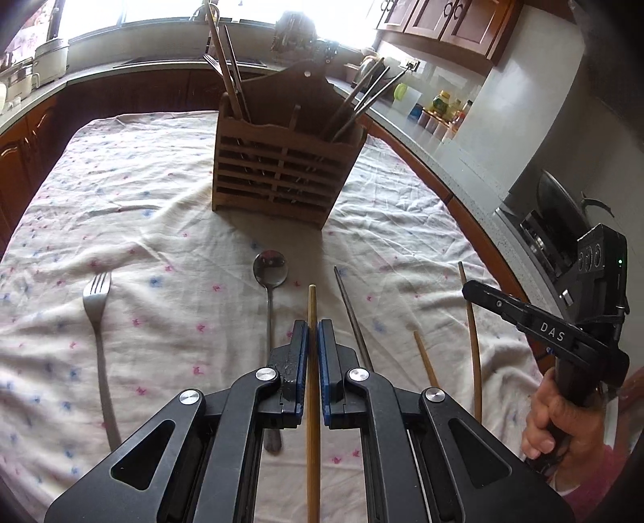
The metal chopstick seen at (x=350, y=310) and the wooden utensil holder seen at (x=282, y=173) sit about 161 mm from each other.
Seen from the camera, point (x=356, y=184) lies at a depth of 424 mm.
The distance from the camera to the fork seen at (x=97, y=298) comes out to 157 mm.
Seen from the camera, the wooden utensil holder seen at (x=282, y=173) lies at a depth of 256 mm.
The fork seen at (x=97, y=298) lies at a distance from the wooden chopstick seen at (x=312, y=300) of about 189 mm.
Of the wooden chopstick seen at (x=312, y=300) and the spoon seen at (x=271, y=268), the one farther from the camera is the spoon.
From the camera, point (x=426, y=75) is more distant than point (x=329, y=372) by 1006 mm.
The distance from the camera to the metal chopstick seen at (x=350, y=310) is 247 mm.
